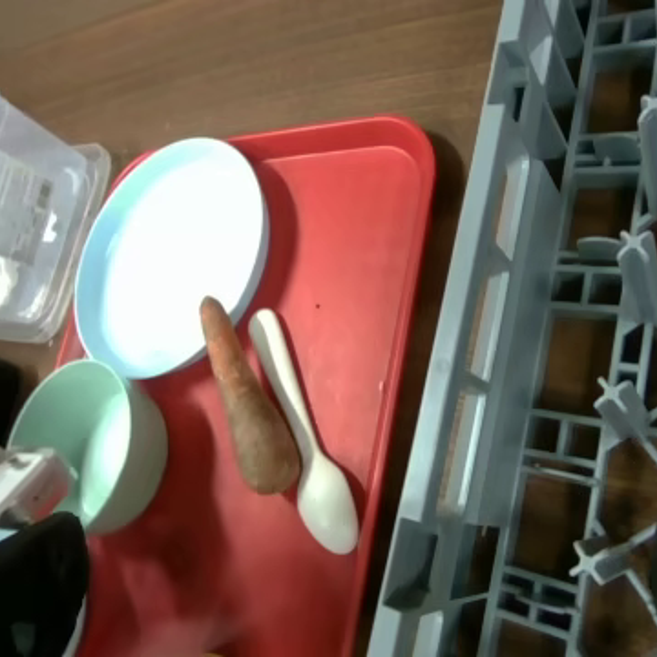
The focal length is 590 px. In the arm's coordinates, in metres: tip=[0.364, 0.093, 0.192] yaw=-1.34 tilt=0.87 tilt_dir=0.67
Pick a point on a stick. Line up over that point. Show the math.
Stick: pixel (247, 411)
Going straight down, the gripper lands at: (569, 537)
Gap right in the image ≈ -0.162 m
Gap up in the image ≈ 0.065 m
Image right, in the arm's axes = (cos(yaw), sin(yaw)) = (cos(-1.34), sin(-1.34)) = (0.229, -0.973)
Image up, in the arm's axes = (-sin(yaw), cos(yaw)) = (0.973, 0.229)
Move = gap right × image right + gap up × image up = -0.162 × (0.229, -0.973) + 0.065 × (0.973, 0.229) = (0.026, 0.173) m
New position = tip + move = (0.364, 0.093) + (0.026, 0.173) = (0.390, 0.266) m
Length of the move = √(0.026² + 0.173²) = 0.175 m
Already lined up (within 0.02 m)? 0.175 ≥ 0.02, so no
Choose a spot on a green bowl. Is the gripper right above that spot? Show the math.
Green bowl: pixel (97, 438)
Going straight down, the gripper lands at: (569, 537)
Gap right in the image ≈ -0.307 m
Gap up in the image ≈ 0.061 m
Image right, in the arm's axes = (cos(yaw), sin(yaw)) = (cos(-1.34), sin(-1.34)) = (0.229, -0.973)
Image up, in the arm's axes = (-sin(yaw), cos(yaw)) = (0.973, 0.229)
Move = gap right × image right + gap up × image up = -0.307 × (0.229, -0.973) + 0.061 × (0.973, 0.229) = (-0.011, 0.313) m
New position = tip + move = (0.364, 0.093) + (-0.011, 0.313) = (0.353, 0.406) m
Length of the move = √((-0.011)² + 0.313²) = 0.313 m
Lined up (within 0.02 m)? 0.313 ≥ 0.02, so no
